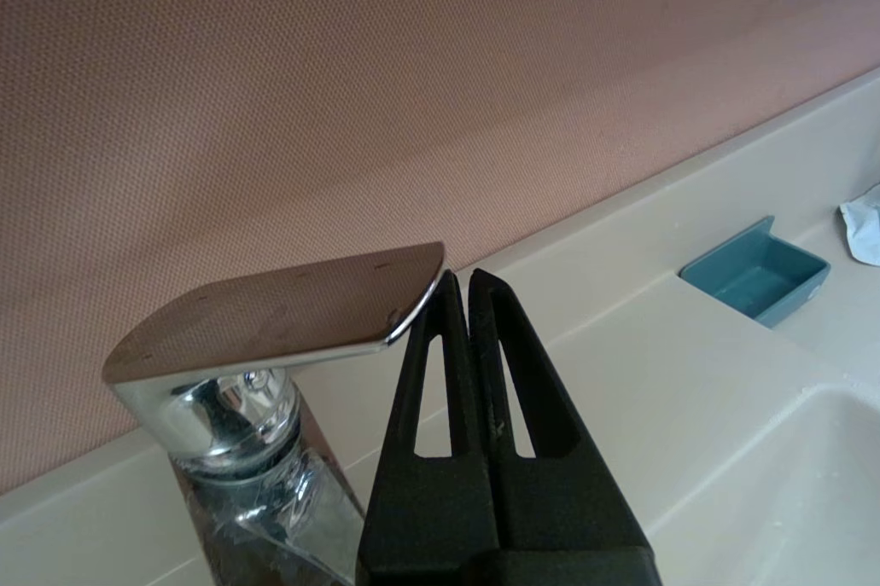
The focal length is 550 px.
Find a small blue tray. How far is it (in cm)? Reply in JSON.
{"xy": [755, 271], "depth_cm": 44.7}
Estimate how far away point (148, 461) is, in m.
0.257
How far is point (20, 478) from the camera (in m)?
0.240
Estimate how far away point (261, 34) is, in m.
0.201
